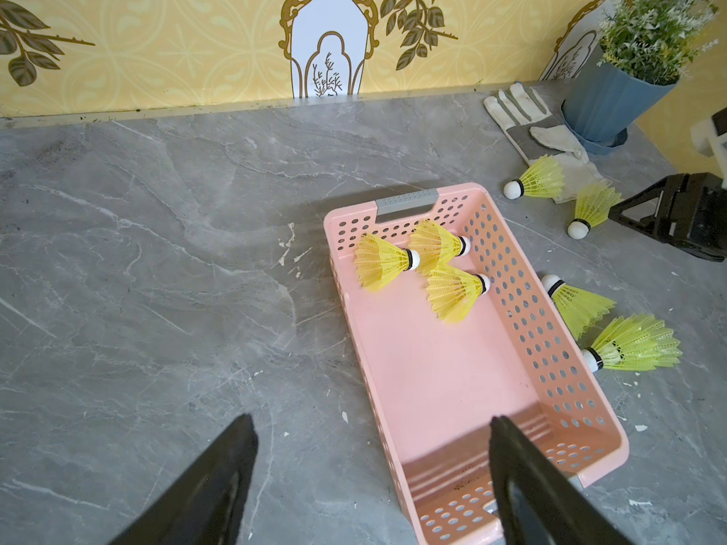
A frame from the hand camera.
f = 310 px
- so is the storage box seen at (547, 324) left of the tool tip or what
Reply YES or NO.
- NO.
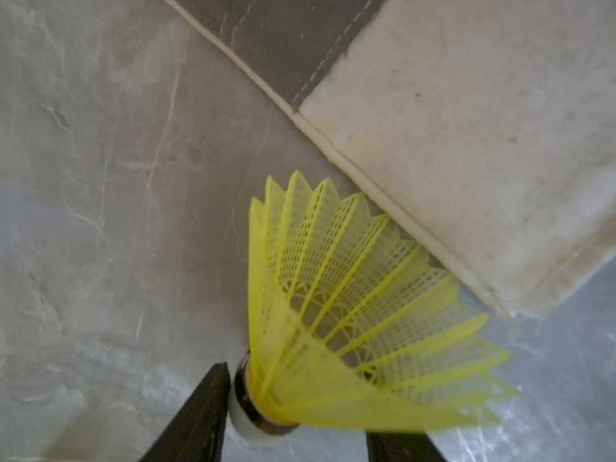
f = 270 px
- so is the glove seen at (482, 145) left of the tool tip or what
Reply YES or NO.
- NO.
